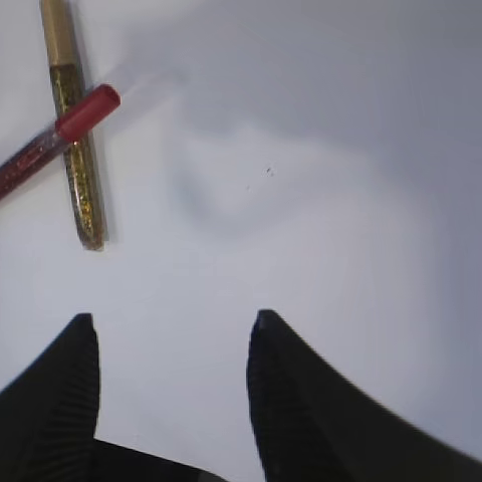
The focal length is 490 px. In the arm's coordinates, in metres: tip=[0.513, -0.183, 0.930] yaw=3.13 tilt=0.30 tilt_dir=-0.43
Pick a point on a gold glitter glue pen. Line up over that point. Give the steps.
Gold glitter glue pen: pixel (66, 77)
Where the gripper would land: (239, 193)
Gap right in the image ≈ -0.088 m
Gap up in the image ≈ 0.055 m
Image right, in the arm's axes = (cos(yaw), sin(yaw)) = (cos(3.13), sin(3.13)) = (-1.000, 0.012)
Image up, in the arm's axes = (-sin(yaw), cos(yaw)) = (-0.012, -1.000)
Move = gap right * image right + gap up * image up = -0.088 * (-1.000, 0.012) + 0.055 * (-0.012, -1.000) = (0.087, -0.056) m
Goal = tip + move = (0.513, -0.183) + (0.087, -0.056) = (0.600, -0.239) m
Distance to move = sqrt(0.087^2 + (-0.056)^2) = 0.103 m
Already lined up (within 0.02 m)? 0.103 >= 0.02, so no
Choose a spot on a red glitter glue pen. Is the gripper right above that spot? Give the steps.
Red glitter glue pen: pixel (102, 100)
Where the gripper would land: (239, 193)
Gap right in the image ≈ -0.061 m
Gap up in the image ≈ 0.045 m
Image right, in the arm's axes = (cos(yaw), sin(yaw)) = (cos(3.13), sin(3.13)) = (-1.000, 0.012)
Image up, in the arm's axes = (-sin(yaw), cos(yaw)) = (-0.012, -1.000)
Move = gap right * image right + gap up * image up = -0.061 * (-1.000, 0.012) + 0.045 * (-0.012, -1.000) = (0.060, -0.046) m
Goal = tip + move = (0.513, -0.183) + (0.060, -0.046) = (0.573, -0.229) m
Distance to move = sqrt(0.060^2 + (-0.046)^2) = 0.076 m
Lined up (within 0.02 m)? 0.076 >= 0.02, so no
